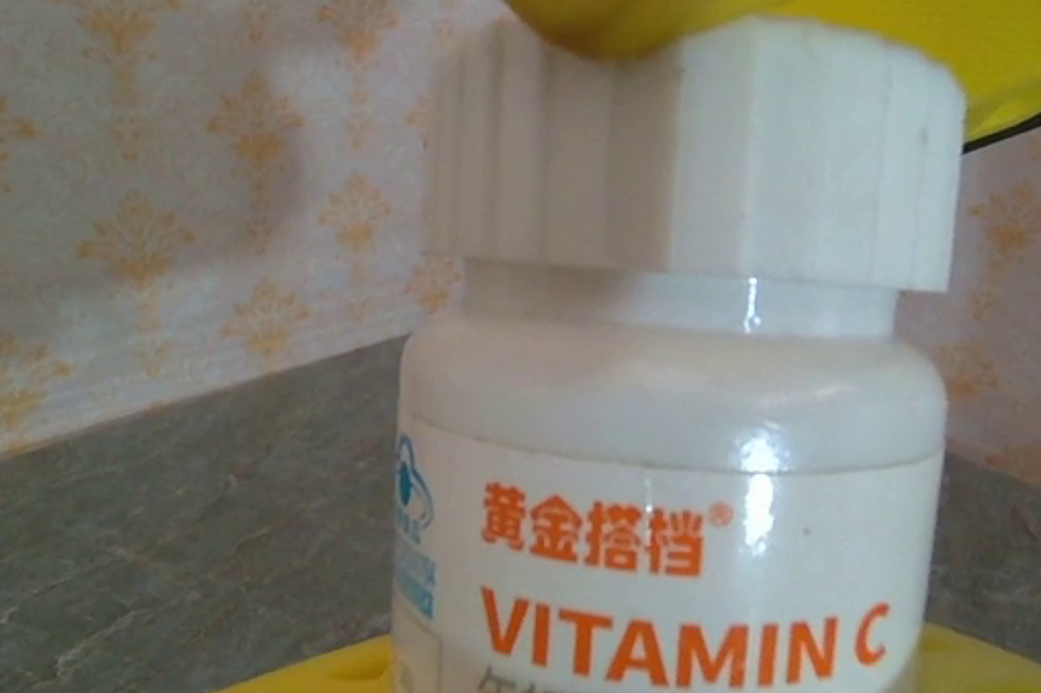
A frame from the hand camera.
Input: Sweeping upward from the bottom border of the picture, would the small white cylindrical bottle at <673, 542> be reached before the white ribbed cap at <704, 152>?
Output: Yes
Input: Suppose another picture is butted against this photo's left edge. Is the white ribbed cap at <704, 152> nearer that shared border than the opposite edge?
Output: No
